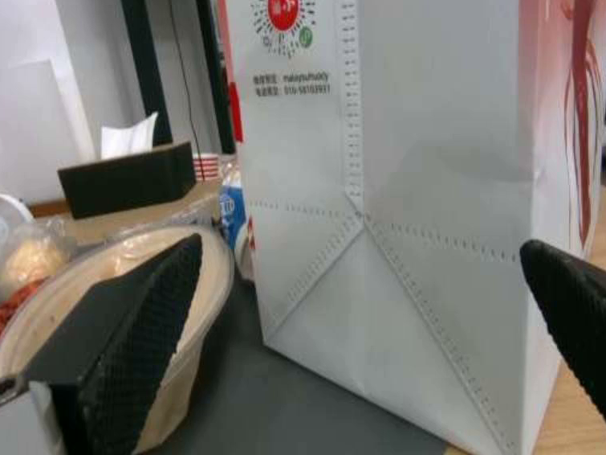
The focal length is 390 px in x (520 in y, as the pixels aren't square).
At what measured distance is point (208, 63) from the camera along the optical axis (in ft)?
4.57

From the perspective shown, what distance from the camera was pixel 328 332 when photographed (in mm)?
248

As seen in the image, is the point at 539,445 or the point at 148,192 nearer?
the point at 539,445

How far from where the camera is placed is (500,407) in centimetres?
17.6

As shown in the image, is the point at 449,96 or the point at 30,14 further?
the point at 30,14

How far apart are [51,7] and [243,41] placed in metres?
0.76

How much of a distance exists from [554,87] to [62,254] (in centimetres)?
54.0

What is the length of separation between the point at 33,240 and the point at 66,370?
19.78 inches

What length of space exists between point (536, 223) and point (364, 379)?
0.12m

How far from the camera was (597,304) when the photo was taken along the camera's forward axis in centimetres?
8.6

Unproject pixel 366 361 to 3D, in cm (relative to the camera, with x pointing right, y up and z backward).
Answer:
(3.8, -6.1, -23.1)

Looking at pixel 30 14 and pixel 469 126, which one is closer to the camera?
pixel 469 126

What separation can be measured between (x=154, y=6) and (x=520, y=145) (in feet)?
3.73

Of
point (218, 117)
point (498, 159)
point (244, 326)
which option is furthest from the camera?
point (218, 117)

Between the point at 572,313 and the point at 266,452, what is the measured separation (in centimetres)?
18.1

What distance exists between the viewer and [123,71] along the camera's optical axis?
956 millimetres

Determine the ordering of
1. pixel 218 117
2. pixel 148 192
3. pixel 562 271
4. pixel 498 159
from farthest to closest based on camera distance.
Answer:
pixel 218 117 → pixel 148 192 → pixel 498 159 → pixel 562 271

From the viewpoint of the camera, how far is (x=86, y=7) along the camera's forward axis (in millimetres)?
850

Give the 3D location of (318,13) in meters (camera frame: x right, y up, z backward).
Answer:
(0.008, 0.081, -0.196)

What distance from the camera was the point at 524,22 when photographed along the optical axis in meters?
0.13

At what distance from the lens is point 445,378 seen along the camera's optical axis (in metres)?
0.19

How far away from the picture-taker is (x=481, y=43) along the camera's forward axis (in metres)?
0.14

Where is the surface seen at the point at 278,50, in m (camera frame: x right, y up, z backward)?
(-0.014, 0.074, -0.219)
